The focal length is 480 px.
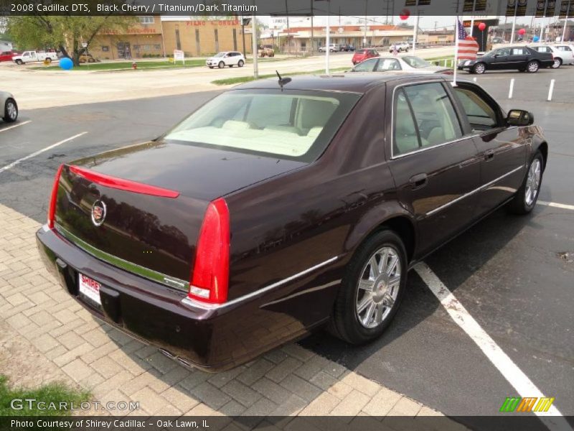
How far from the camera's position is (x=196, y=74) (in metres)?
37.4

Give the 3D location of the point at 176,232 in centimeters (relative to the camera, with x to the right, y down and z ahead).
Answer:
(-53, 8, 230)

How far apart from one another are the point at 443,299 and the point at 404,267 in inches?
25.8

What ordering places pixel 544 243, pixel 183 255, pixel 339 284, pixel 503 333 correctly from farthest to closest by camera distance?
pixel 544 243 → pixel 503 333 → pixel 339 284 → pixel 183 255

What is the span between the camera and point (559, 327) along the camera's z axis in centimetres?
329

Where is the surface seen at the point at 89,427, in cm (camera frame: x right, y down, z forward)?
(-102, 109, 247)

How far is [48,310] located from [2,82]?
33.6 meters

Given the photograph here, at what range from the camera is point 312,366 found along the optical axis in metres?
2.92

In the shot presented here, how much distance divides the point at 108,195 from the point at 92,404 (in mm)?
1145

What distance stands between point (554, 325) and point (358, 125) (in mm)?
1965

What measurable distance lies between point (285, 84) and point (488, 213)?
2343 millimetres

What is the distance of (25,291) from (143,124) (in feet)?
32.6

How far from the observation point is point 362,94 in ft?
10.5

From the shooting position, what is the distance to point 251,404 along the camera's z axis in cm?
261

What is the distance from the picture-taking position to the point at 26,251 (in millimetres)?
4629

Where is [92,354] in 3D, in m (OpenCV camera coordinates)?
(-1.25, 0.89, 3.05)

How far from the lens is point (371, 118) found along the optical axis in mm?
3109

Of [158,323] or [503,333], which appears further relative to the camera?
[503,333]

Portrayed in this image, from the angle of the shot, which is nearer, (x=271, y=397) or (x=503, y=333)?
(x=271, y=397)

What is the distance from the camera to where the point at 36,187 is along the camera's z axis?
6.85m

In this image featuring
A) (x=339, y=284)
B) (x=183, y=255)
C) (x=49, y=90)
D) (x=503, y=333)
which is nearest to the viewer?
(x=183, y=255)

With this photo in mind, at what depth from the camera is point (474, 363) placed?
2.93 metres

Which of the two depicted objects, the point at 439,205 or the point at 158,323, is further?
the point at 439,205
